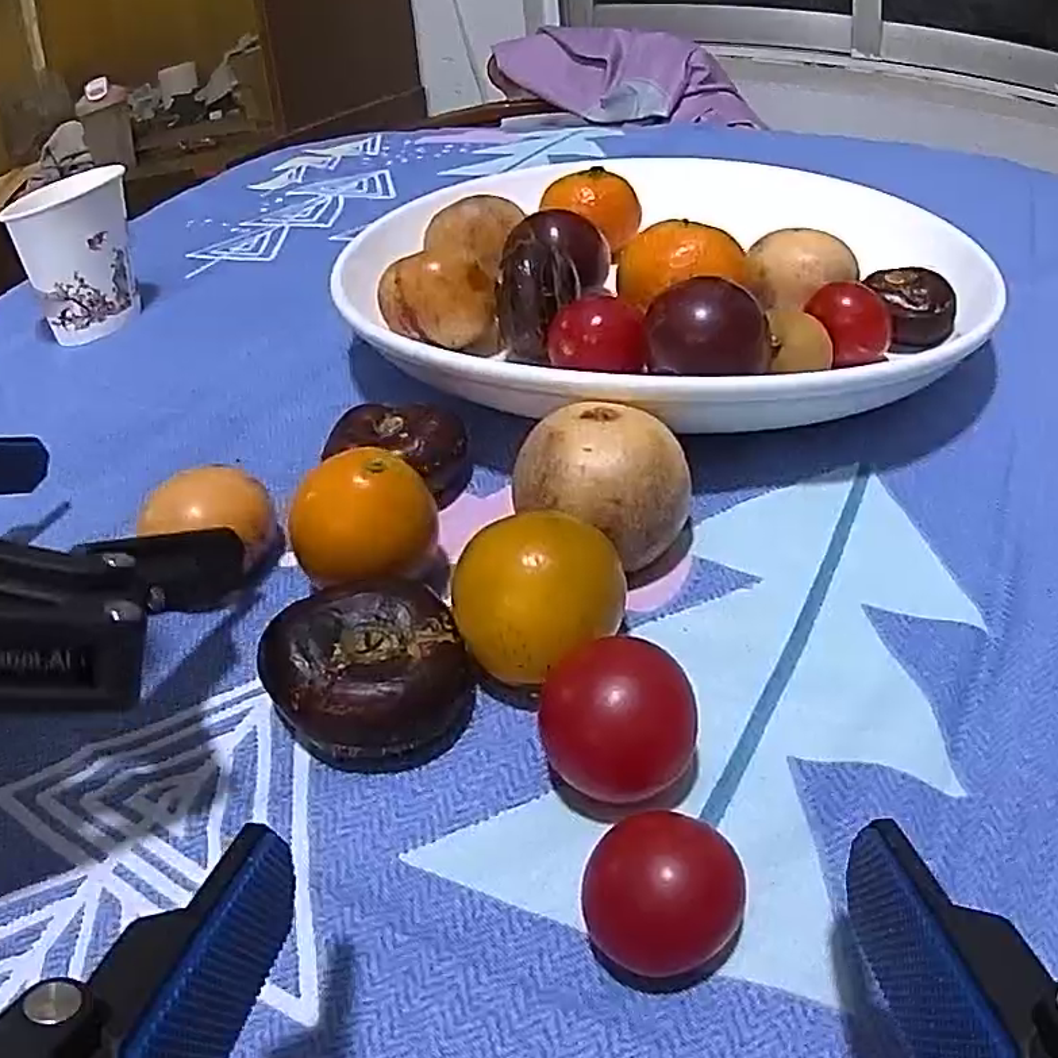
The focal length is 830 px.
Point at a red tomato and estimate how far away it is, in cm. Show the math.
Pixel: (618, 706)
Endpoints: (538, 719), (696, 719)
Apparent size = 696 - 538 = 158 px
Physical size ~ 2.9 cm
Depth = focal length * physical size / apparent size = 830 * 2.9 / 158 = 15.2 cm
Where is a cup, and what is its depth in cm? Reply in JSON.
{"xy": [69, 230], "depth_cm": 32.8}
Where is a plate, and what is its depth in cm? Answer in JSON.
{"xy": [745, 199], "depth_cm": 36.9}
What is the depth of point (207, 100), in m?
1.308
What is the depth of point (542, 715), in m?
0.158
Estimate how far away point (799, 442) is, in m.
0.250
